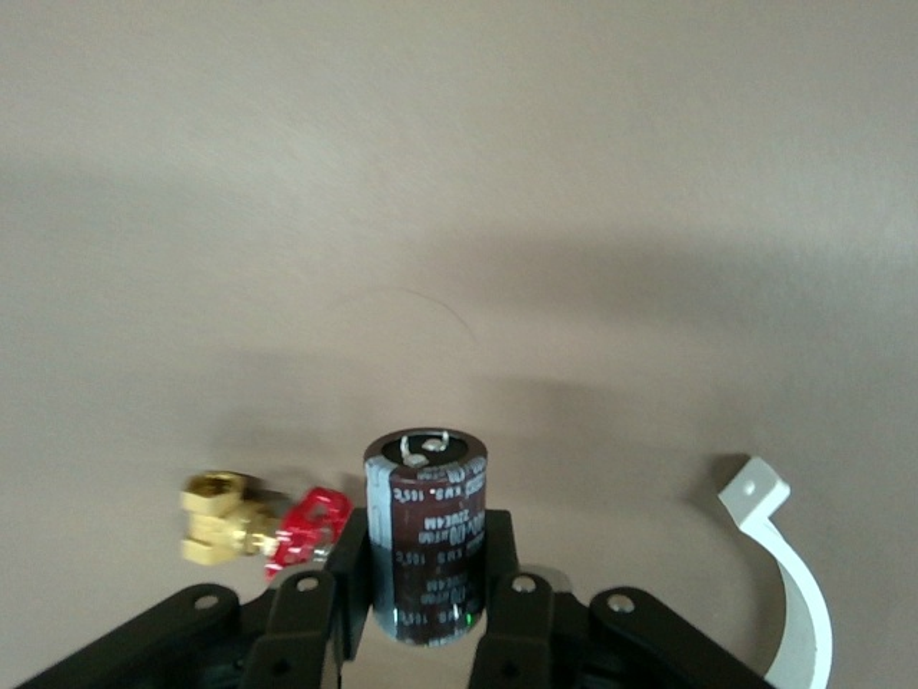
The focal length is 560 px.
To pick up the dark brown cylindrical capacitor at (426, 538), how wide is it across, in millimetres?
~28 millimetres

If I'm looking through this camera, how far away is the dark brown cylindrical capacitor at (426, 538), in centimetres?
~12.9 centimetres

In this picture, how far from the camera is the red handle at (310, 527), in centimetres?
~21.9 centimetres

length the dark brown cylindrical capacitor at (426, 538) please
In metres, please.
~0.053 metres

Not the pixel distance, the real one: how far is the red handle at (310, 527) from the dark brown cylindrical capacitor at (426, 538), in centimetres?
~10.7 centimetres

